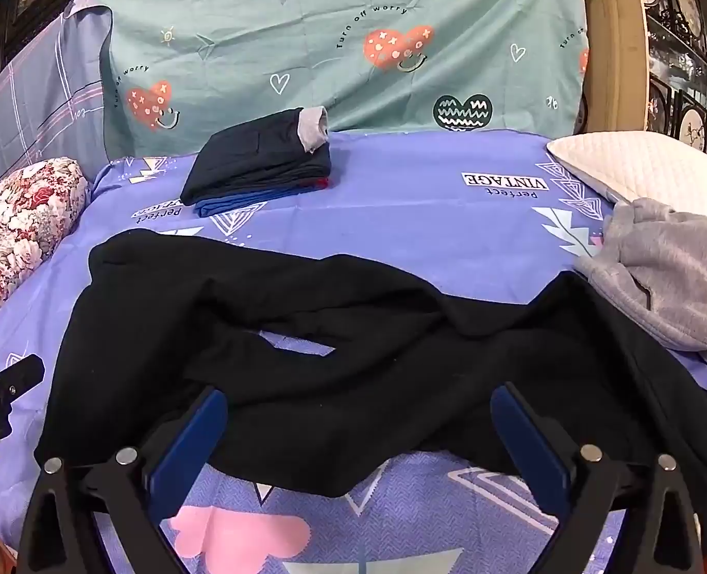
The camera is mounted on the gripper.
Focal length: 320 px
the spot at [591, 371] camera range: 19.8 centimetres.
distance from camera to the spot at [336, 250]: 37.7 centimetres.
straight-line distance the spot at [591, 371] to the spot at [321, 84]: 70.7 centimetres.
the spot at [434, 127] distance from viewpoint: 68.1 centimetres.
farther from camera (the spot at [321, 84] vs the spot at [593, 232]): The spot at [321, 84].
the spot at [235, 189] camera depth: 45.8 centimetres.
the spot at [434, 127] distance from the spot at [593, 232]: 45.2 centimetres.
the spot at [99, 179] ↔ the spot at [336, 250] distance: 72.0 centimetres.
